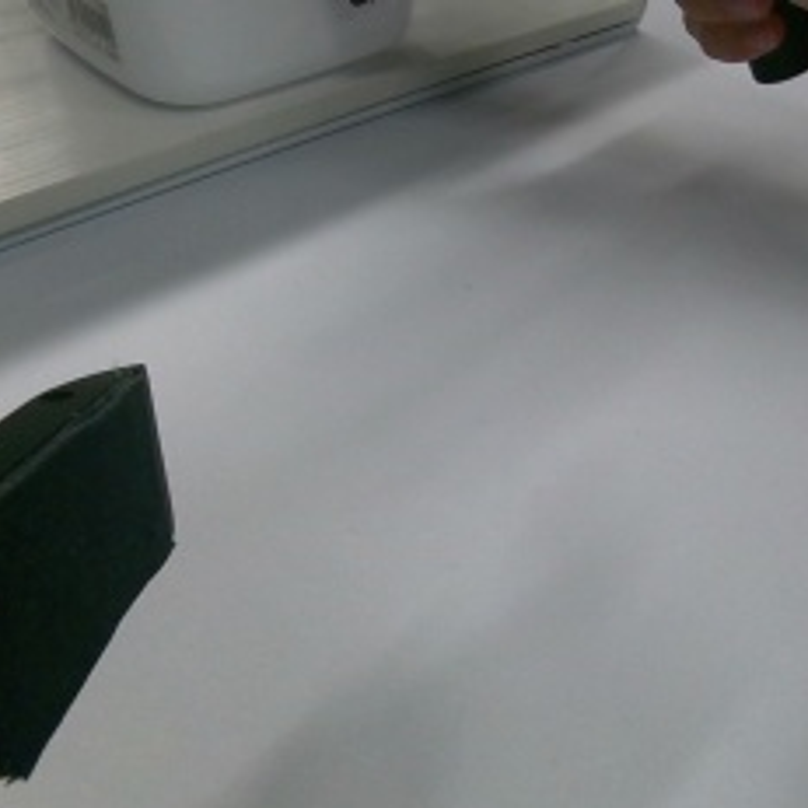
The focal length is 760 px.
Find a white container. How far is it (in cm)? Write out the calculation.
Pixel: (187, 50)
Endpoints: (75, 52), (379, 52)
Apparent size = 379 - 75 = 304 px
Physical size ~ 10.5 cm
Distance from the camera = focal length * physical size / apparent size = 760 * 10.5 / 304 = 26.2 cm
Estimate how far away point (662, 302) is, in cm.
23.2
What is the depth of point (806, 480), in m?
0.189
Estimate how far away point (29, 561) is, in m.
0.068
